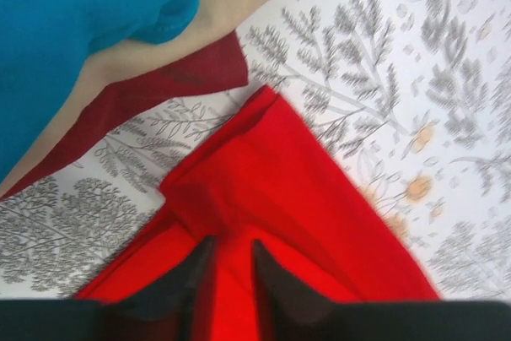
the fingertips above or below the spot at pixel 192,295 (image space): above
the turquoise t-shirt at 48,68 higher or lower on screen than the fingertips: higher
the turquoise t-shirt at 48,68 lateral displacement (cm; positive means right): -4.6
